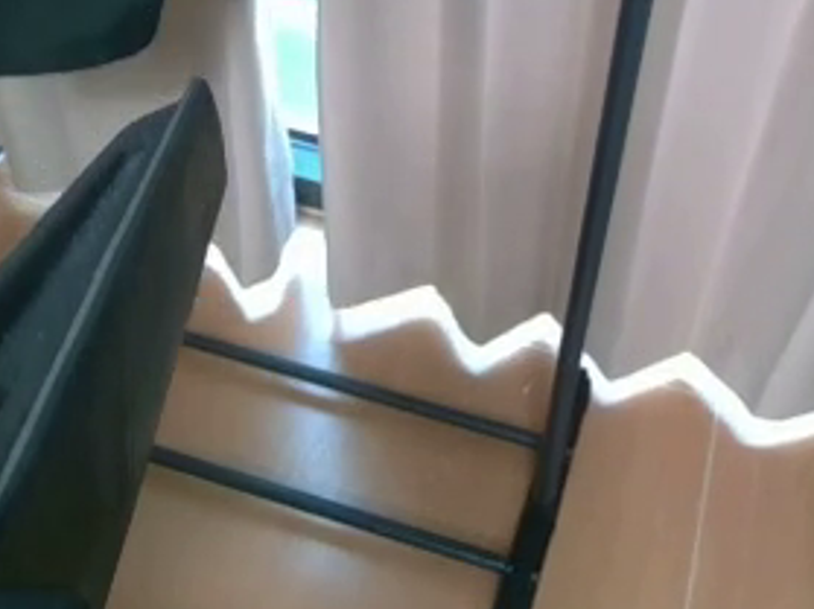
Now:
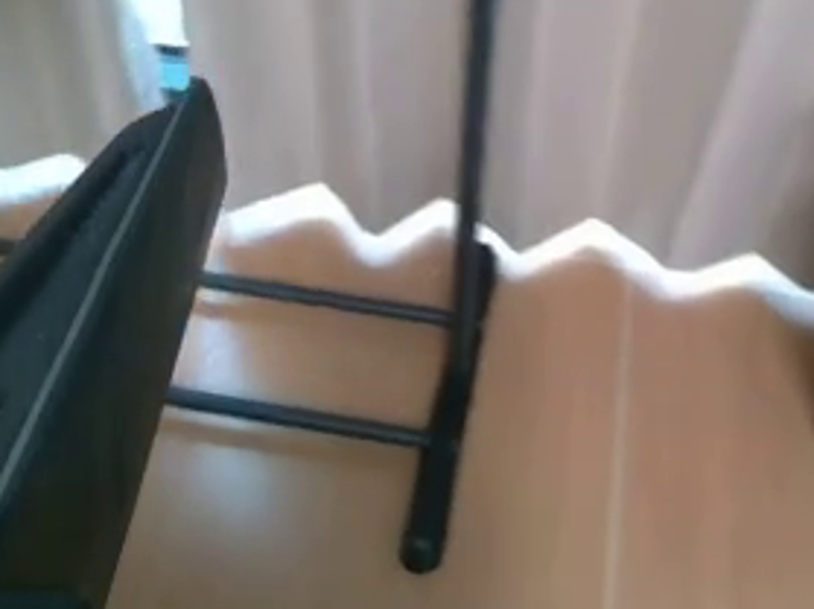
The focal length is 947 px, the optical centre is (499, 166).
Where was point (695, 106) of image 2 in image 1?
[798, 272]
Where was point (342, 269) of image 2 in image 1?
[442, 376]
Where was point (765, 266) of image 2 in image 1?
out of view
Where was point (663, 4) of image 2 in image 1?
[775, 173]
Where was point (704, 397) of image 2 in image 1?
[778, 551]
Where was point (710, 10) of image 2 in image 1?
out of view
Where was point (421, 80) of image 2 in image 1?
[535, 213]
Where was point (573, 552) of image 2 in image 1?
out of view
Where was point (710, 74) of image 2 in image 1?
out of view
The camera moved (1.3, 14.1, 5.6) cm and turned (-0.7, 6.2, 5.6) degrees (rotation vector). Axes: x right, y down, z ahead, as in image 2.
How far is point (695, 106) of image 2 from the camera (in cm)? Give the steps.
In image 1: (798, 272)
Lens distortion: small
With the camera's turn undone = (798, 272) rotated by (0.7, -6.2, -5.6) degrees = (697, 234)
Shift in y = 234 - 106 = 128 px
Pixels from centre = 234 - 166 = 68 px
Depth = (focal length × move down - pixels from centre × move ahead) / shift = (947 × 14.1 - 68 × 5.6) / 128 = (13352.7 - 380.8) / 128 = 12971.9 / 128 = 101.3 cm
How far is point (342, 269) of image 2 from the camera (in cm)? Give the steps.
In image 1: (442, 376)
Lens distortion: small
With the camera's turn undone = (442, 376) rotated by (0.7, -6.2, -5.6) degrees = (359, 376)
Shift in y = 376 - 269 = 107 px
Pixels from centre = 376 - 166 = 210 px
Depth = (focal length × move down - pixels from centre × move ahead) / shift = (947 × 14.1 - 210 × 5.6) / 107 = (13352.7 - 1176) / 107 = 12176.7 / 107 = 113.8 cm
